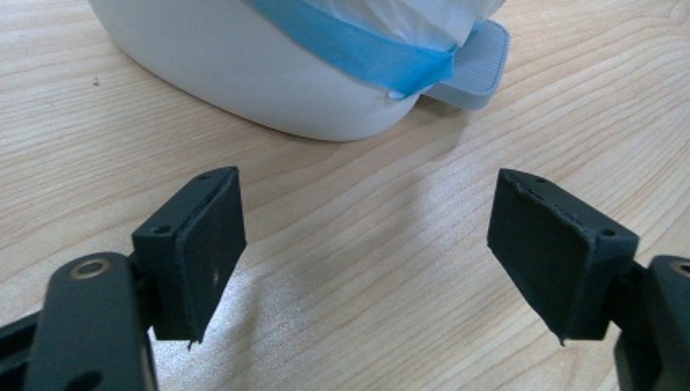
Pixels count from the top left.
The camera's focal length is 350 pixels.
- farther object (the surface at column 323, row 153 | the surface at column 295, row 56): the surface at column 323, row 153
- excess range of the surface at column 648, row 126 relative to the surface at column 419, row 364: 10 centimeters
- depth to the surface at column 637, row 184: 19 centimeters
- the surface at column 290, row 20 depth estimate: 11 centimeters
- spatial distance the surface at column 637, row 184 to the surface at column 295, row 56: 20 centimeters
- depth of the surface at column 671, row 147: 22 centimeters
